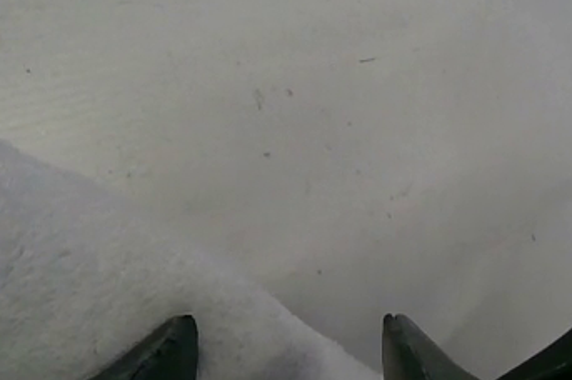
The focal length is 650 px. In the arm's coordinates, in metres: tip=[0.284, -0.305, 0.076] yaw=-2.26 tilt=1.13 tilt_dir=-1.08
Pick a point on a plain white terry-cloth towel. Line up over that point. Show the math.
Plain white terry-cloth towel: at (9, 275)
Going straight down, the gripper lands at: (227, 324)
Offset right in the image ≈ -0.050 m
Offset up in the image ≈ 0.011 m
Image right, in the arm's axes = (cos(yaw), sin(yaw)) = (cos(-2.26), sin(-2.26)) = (-0.636, -0.772)
Image up, in the arm's axes = (-sin(yaw), cos(yaw)) = (0.772, -0.636)
Move = offset right × image right + offset up × image up = -0.050 × (-0.636, -0.772) + 0.011 × (0.772, -0.636) = (0.040, 0.032) m
Target = tip + move = (0.284, -0.305) + (0.040, 0.032) = (0.324, -0.273) m
Length of the move = √(0.040² + 0.032²) = 0.051 m
Lined up already (within 0.02 m)? 0.051 ≥ 0.02, so no
